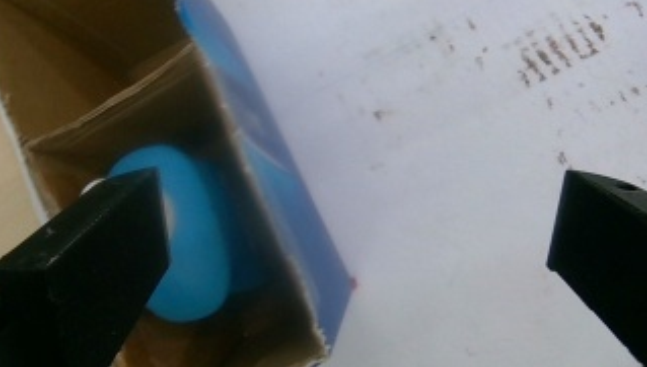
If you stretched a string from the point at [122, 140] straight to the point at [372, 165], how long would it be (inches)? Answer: 7.4 in
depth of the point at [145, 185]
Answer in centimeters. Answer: 8.9 cm
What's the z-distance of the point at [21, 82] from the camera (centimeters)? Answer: 22.4 cm
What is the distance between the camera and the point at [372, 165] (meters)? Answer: 0.352 m
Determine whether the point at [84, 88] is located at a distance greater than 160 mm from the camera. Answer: Yes
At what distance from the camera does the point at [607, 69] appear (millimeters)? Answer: 337 mm
